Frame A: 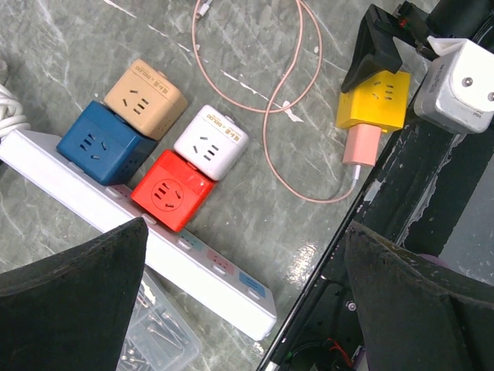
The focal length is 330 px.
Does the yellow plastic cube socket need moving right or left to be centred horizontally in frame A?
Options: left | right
left
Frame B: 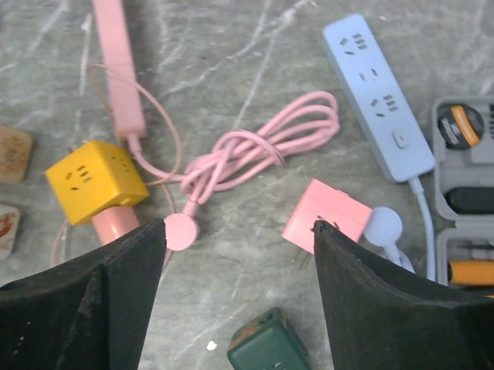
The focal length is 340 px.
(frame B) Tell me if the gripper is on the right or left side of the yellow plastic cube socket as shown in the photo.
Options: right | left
right
